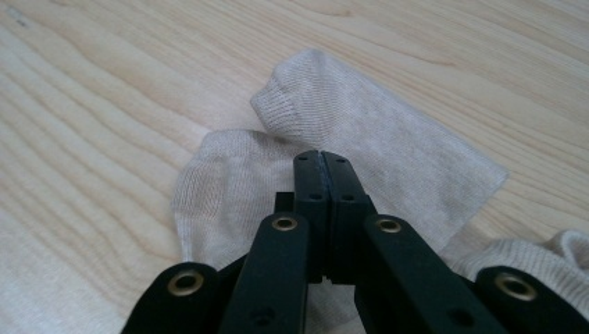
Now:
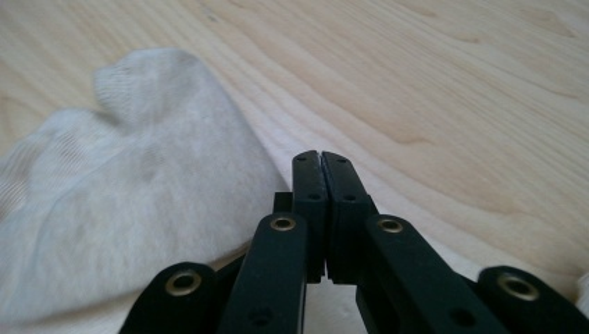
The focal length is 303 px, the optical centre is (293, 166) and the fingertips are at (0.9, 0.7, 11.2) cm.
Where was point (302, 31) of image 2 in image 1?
[138, 26]
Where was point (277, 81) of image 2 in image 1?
[98, 92]
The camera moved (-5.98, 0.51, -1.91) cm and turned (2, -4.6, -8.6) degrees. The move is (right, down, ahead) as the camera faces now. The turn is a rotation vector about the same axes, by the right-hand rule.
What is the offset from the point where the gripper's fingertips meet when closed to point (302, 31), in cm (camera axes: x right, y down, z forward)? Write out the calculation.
In image 1: (138, 26)
Lens distortion: small
Without the rotation = (138, 26) rotated by (-2, 4.6, 8.6) degrees = (190, 24)
Parallax in x = 190 - 302 = -112 px
Pixels from centre = 190 - 293 = -103 px
Depth = (focal length · move right - pixels from centre · move ahead) / parallax = (303 · (-5.98) - (-103) · (-1.91)) / (-112) = (-1811.94 - 196.73) / (-112) = -2008.67 / (-112) = 17.9 cm
Right of the camera = (x - centre x) · depth / focal length = (302 - 293) · 17.9 / 303 = 0.5 cm
Down from the camera = (y - centre y) · depth / focal length = (31 - 166) · 17.9 / 303 = -8.0 cm
From the fingertips = (right, down, depth) - fingertips = (0.5, -8.0, 17.9) - (0.9, 0.7, 11.2) = (-0.4, -8.7, 6.7) cm
If I closed now, would that point be between the fingertips? no
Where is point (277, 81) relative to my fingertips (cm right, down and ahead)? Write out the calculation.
In image 1: (98, 92)
Lens distortion: small
Without the rotation = (98, 92) rotated by (-2, 4.6, 8.6) degrees = (144, 81)
Parallax in x = 144 - 277 = -133 px
Pixels from centre = 144 - 293 = -149 px
Depth = (focal length · move right - pixels from centre · move ahead) / parallax = (303 · (-5.98) - (-149) · (-1.91)) / (-133) = (-1811.94 - 284.59) / (-133) = -2096.53 / (-133) = 15.8 cm
Right of the camera = (x - centre x) · depth / focal length = (277 - 293) · 15.8 / 303 = -0.8 cm
Down from the camera = (y - centre y) · depth / focal length = (81 - 166) · 15.8 / 303 = -4.4 cm
From the fingertips = (right, down, depth) - fingertips = (-0.8, -4.4, 15.8) - (0.9, 0.7, 11.2) = (-1.7, -5.1, 4.6) cm
If I closed now, would that point be between the fingertips? no
